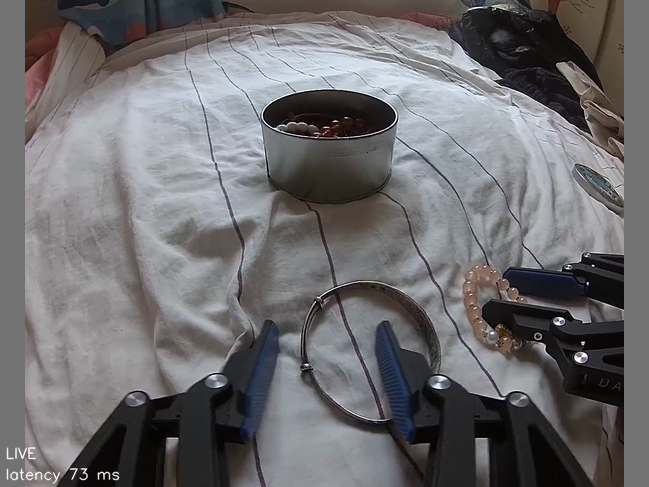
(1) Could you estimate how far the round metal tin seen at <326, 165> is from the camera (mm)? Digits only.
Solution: 168
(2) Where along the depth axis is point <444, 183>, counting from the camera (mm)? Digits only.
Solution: 197
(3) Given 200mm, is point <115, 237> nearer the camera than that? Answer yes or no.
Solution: Yes.
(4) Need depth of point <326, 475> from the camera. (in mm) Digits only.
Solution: 74
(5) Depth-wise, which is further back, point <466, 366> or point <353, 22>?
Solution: point <353, 22>
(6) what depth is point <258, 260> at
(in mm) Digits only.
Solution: 130
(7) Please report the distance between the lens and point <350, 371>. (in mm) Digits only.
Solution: 110
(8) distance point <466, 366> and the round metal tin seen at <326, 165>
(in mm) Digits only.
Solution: 136
